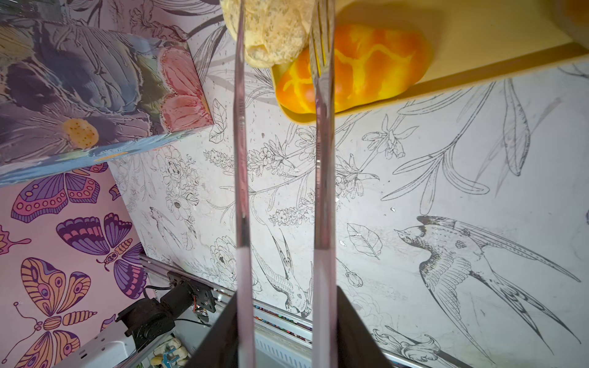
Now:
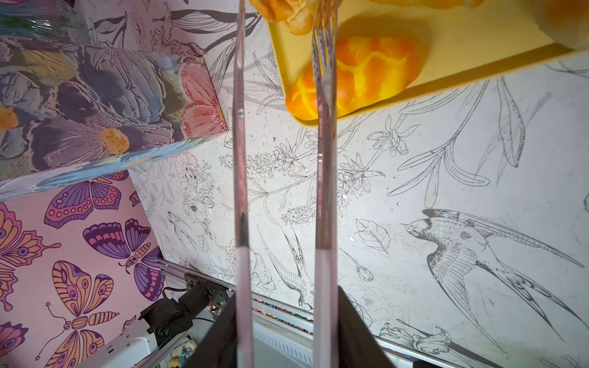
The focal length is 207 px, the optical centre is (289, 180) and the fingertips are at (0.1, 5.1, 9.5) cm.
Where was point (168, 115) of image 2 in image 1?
[146, 105]
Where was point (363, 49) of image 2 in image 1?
[366, 41]
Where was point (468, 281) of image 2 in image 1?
[460, 291]
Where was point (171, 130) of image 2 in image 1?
[149, 122]
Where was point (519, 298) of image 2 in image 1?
[511, 310]
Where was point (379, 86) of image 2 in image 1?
[380, 84]
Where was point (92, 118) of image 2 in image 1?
[52, 107]
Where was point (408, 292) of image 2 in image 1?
[398, 299]
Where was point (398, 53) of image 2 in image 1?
[403, 49]
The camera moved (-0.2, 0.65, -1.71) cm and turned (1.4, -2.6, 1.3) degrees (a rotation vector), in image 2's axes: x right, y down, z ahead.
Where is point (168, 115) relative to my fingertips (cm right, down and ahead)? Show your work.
Same point in image 1: (146, 105)
Lens distortion: small
With the camera's turn undone = (146, 105) rotated by (-1.4, 2.6, -1.3) degrees = (159, 116)
Parallax in x = 159 - 168 = -9 px, too small to triangulate
Estimated depth ~ 26.7 cm
Right of the camera ~ -15.5 cm
Down from the camera ~ -7.9 cm
Offset = (right, down, depth) - fingertips = (-15.5, -7.9, 26.7) - (0.1, 5.1, 9.5) = (-15.6, -13.0, 17.2) cm
Is that point where the fingertips would close? no
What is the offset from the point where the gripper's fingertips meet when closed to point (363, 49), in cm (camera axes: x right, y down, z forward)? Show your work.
Same point in image 1: (366, 41)
Lens distortion: small
With the camera's turn undone = (366, 41) rotated by (-1.4, 2.6, -1.3) degrees = (372, 44)
Parallax in x = 372 - 363 = 9 px, too small to triangulate
Estimated depth ~ 16.9 cm
Right of the camera ~ 6.1 cm
Down from the camera ~ -10.0 cm
Offset = (right, down, depth) - fingertips = (6.1, -10.0, 16.9) - (0.1, 5.1, 9.5) = (6.0, -15.1, 7.4) cm
Is that point where the fingertips would close? no
